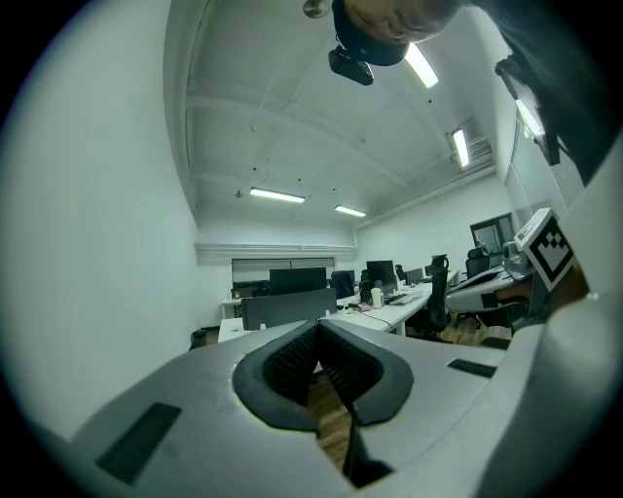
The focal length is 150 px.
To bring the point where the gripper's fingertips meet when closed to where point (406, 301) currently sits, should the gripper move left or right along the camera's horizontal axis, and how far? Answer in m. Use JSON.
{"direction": "right", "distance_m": 0.840}

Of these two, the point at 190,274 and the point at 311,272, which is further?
the point at 190,274

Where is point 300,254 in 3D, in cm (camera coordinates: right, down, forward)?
(-44.6, 16.8, 441.0)

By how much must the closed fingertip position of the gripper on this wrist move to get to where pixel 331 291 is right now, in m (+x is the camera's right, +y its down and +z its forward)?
(0.145, 0.346, 1.230)

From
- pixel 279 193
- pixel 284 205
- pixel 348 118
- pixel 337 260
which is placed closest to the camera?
pixel 348 118

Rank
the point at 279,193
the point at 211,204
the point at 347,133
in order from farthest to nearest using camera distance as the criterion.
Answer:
1. the point at 211,204
2. the point at 279,193
3. the point at 347,133

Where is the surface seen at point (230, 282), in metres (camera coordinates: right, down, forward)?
(-2.111, 0.842, 3.315)

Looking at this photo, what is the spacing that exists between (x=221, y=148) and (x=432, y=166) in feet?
15.516

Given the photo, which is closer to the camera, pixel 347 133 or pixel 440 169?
pixel 347 133

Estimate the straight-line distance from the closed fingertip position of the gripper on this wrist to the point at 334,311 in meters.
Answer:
1.330

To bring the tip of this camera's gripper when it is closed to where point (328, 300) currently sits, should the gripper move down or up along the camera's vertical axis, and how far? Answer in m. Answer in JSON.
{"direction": "down", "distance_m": 0.419}

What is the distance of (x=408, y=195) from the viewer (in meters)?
3.819

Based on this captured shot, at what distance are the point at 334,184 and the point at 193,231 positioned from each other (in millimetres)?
3476

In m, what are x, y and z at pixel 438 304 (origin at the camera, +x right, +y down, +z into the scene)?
(1.347, 0.615, 1.269)

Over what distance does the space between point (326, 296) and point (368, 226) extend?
14.544 feet

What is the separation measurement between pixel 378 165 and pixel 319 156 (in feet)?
4.329

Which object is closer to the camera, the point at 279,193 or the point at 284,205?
the point at 279,193

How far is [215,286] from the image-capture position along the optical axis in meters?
3.094

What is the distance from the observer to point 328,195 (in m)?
4.067

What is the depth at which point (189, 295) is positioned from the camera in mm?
2079

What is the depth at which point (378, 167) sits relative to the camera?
2922mm

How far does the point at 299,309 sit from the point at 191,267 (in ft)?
8.516

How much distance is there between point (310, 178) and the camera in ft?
10.849

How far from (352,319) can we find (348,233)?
15.124 ft

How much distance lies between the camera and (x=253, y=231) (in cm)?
370.7

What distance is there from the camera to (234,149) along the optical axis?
2155mm

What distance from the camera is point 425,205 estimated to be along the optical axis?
11.711 ft
